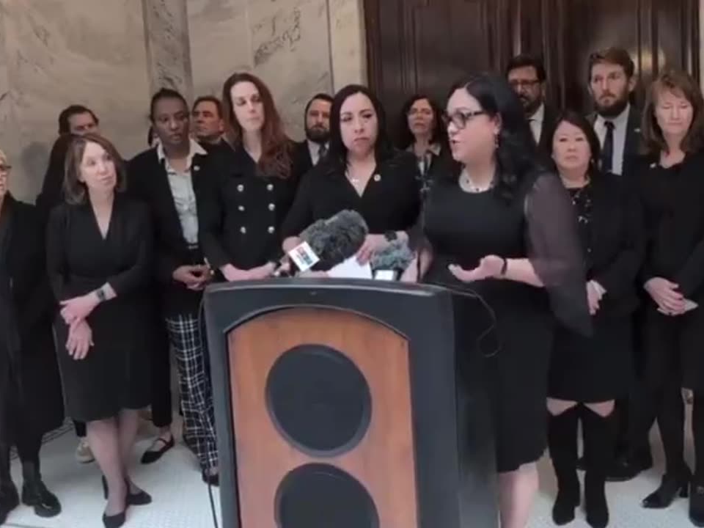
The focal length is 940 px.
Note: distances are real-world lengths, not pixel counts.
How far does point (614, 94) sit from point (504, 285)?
1669 mm

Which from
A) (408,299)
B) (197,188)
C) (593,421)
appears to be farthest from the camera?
(197,188)

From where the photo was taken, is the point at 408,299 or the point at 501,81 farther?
the point at 501,81

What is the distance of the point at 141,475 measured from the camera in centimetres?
394

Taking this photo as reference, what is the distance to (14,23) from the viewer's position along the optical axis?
479 centimetres

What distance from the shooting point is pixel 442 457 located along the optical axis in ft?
5.20

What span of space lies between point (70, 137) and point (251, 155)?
3.63 ft

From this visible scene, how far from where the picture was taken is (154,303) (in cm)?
373

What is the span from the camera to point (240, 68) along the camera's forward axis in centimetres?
561

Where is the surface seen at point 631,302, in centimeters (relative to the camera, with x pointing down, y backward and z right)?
(13, -304, 92)

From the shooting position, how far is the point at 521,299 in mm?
2347

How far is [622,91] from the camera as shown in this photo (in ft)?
12.1

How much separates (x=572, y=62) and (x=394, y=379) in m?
3.78

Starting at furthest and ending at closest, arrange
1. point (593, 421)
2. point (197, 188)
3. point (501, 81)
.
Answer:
point (197, 188) → point (593, 421) → point (501, 81)

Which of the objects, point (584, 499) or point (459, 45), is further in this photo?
point (459, 45)

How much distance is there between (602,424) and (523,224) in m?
1.09

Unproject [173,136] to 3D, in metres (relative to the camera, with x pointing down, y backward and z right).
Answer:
(-0.53, -3.87, -0.73)

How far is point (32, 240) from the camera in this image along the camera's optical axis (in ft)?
11.8

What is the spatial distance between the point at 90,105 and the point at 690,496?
12.2ft

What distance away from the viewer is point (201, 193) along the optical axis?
11.7ft

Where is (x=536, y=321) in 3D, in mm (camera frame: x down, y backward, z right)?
(146, -2369, 469)

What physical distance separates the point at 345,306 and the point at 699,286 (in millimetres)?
1818

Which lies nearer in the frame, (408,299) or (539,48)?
(408,299)
